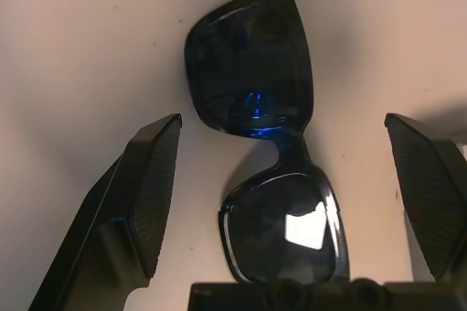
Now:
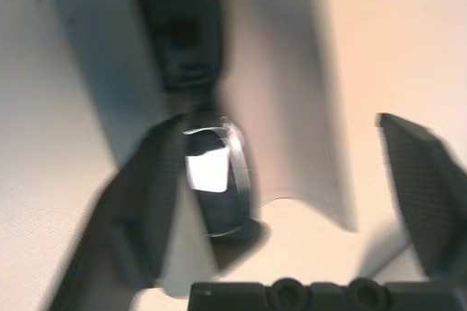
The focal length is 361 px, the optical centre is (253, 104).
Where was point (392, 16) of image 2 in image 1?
out of view
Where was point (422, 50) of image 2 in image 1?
out of view
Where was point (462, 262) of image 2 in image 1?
on the gripper
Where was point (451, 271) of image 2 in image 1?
on the gripper
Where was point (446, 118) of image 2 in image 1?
out of view
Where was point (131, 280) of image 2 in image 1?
on the gripper
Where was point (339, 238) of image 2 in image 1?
out of view
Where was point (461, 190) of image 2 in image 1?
on the gripper
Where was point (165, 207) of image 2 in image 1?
on the gripper
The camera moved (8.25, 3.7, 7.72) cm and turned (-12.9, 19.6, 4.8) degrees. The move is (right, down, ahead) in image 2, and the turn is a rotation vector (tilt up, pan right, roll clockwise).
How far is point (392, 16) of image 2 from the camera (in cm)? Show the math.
In image 1: out of view, so can't triangulate
Estimated depth ≈ 25.7 cm
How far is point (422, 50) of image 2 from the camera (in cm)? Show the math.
In image 1: out of view, so can't triangulate
Estimated depth ≈ 28.7 cm
